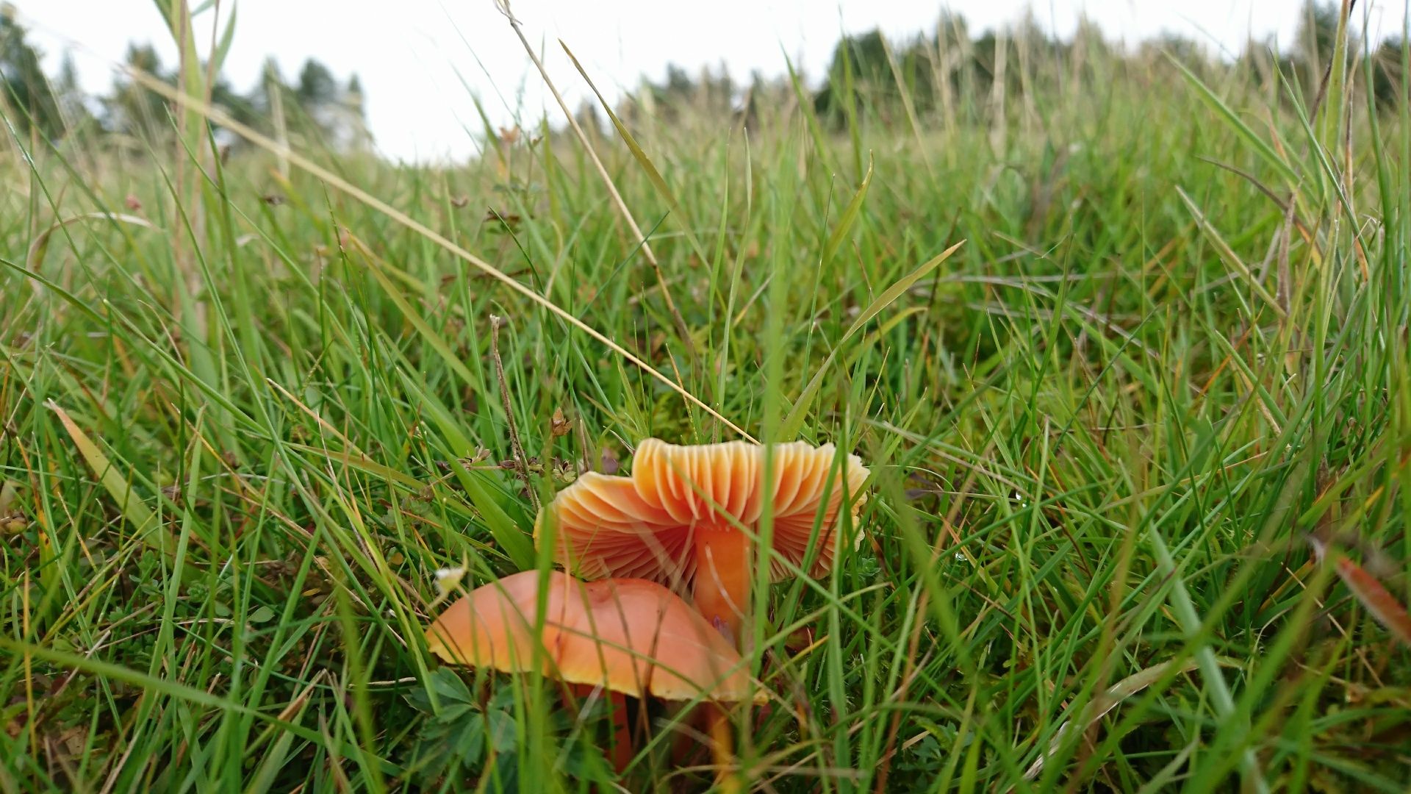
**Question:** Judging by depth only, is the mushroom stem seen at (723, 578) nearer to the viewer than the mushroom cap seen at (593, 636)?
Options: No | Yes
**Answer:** No

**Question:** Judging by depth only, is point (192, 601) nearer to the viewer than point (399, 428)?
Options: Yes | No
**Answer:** Yes

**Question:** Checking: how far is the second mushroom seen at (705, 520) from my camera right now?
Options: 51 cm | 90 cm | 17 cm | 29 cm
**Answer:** 17 cm

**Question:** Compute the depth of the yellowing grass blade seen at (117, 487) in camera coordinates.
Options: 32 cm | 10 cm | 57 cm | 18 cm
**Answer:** 18 cm

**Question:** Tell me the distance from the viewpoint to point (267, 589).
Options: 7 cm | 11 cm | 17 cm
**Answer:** 17 cm

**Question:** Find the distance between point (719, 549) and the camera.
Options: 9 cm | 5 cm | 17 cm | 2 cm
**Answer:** 17 cm

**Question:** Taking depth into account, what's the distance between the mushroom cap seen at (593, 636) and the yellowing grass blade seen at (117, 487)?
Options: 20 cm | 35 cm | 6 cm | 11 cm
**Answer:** 11 cm

